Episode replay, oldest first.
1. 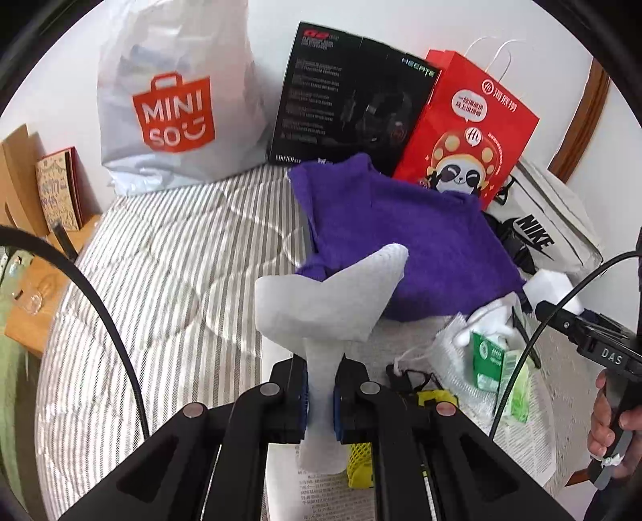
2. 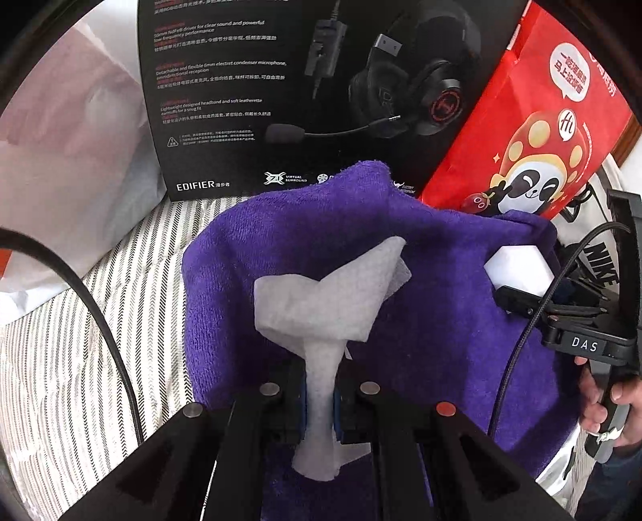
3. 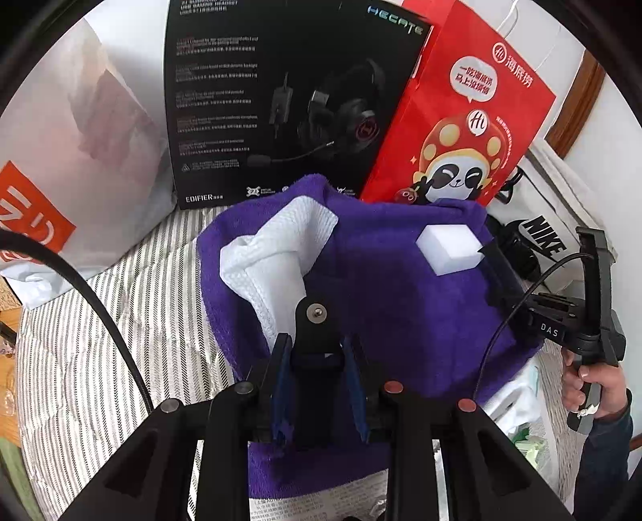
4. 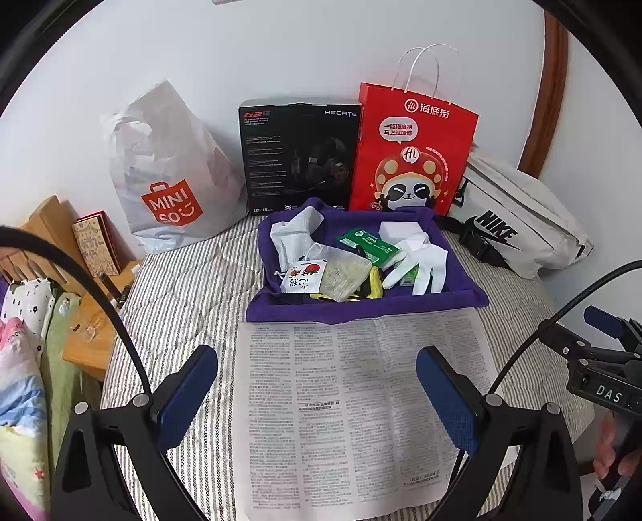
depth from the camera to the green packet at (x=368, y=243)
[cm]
about 42.5 cm
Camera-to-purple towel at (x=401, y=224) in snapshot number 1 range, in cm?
about 32.9 cm
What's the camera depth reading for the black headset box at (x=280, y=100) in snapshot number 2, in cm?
about 10.9 cm
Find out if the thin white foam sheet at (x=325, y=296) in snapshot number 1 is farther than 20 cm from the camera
no
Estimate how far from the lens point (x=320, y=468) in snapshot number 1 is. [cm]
about 8.2 cm
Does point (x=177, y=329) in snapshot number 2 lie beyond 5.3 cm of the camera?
yes
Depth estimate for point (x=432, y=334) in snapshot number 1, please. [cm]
about 22.8 cm
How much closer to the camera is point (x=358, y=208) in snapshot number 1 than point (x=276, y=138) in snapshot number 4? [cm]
6.4 cm
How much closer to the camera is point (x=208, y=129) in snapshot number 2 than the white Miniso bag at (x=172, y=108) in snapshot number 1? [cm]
5.7 cm
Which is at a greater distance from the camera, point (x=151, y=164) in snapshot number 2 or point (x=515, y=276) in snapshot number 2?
point (x=515, y=276) in snapshot number 2
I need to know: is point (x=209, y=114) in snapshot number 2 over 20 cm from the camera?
no
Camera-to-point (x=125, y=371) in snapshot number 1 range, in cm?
about 14.3 cm
